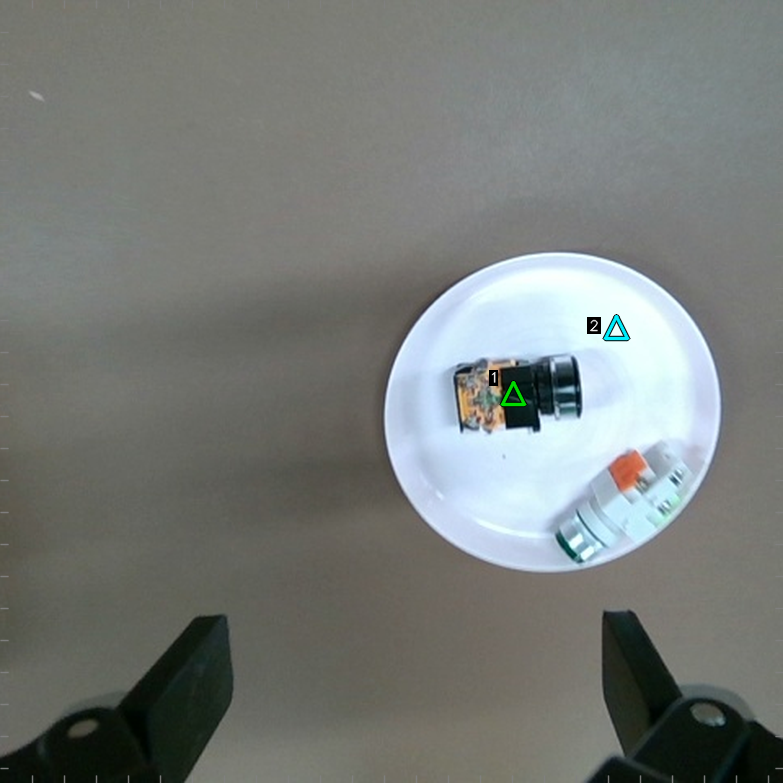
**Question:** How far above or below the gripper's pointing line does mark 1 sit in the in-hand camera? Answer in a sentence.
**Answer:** That's 1.6 inches up, gripper frame.

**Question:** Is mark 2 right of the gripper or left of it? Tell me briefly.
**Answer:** Right!

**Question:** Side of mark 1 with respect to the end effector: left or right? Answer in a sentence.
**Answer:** I'd say right.

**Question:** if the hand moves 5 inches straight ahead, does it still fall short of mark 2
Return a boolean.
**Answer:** true

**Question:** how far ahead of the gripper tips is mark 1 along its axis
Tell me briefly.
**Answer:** Roughly 6.9 inches ahead of the tips.

